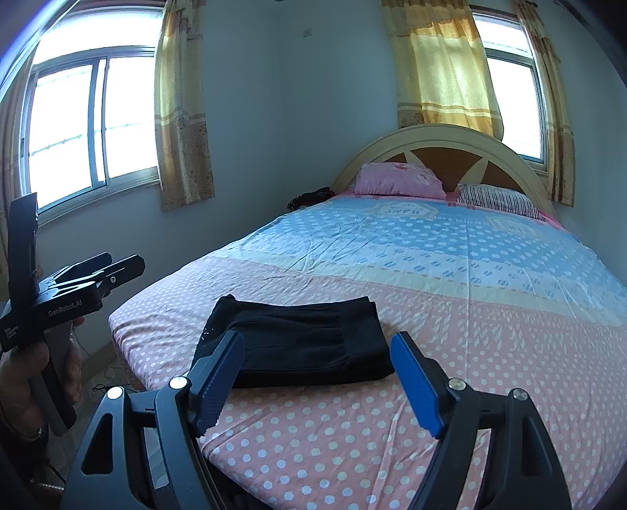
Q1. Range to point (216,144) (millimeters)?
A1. 1434 mm

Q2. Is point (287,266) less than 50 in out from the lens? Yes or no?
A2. yes

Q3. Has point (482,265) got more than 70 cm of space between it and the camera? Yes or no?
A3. no

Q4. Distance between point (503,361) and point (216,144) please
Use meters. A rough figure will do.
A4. 1.84 m

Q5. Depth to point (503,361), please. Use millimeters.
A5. 256 mm

